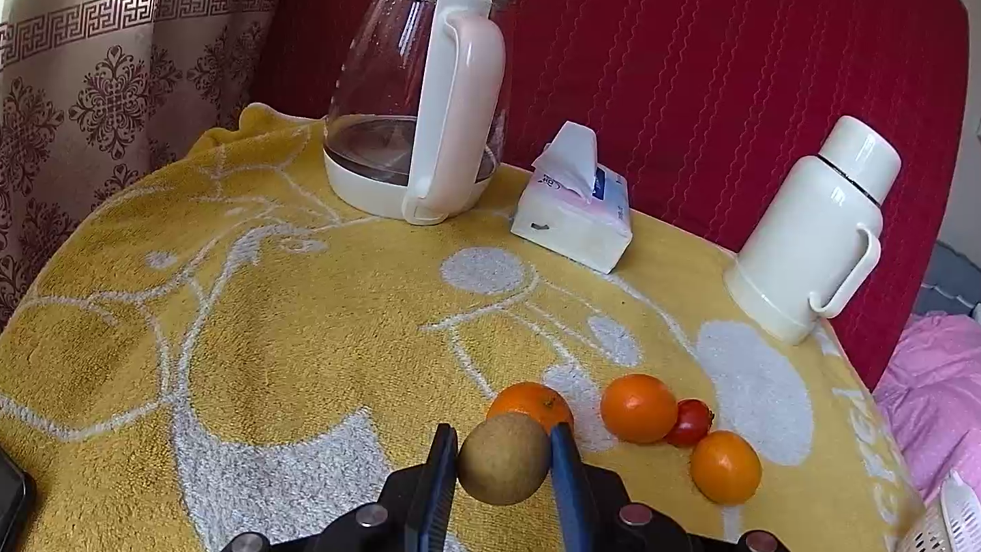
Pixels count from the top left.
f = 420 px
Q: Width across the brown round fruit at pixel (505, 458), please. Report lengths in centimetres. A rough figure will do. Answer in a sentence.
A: The width across the brown round fruit at pixel (505, 458) works out to 3 centimetres.
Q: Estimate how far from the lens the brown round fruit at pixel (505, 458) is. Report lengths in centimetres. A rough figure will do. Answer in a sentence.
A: The depth at the brown round fruit at pixel (505, 458) is 11 centimetres.
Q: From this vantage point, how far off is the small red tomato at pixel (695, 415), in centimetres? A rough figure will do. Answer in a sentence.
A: The distance between the lens and the small red tomato at pixel (695, 415) is 22 centimetres.
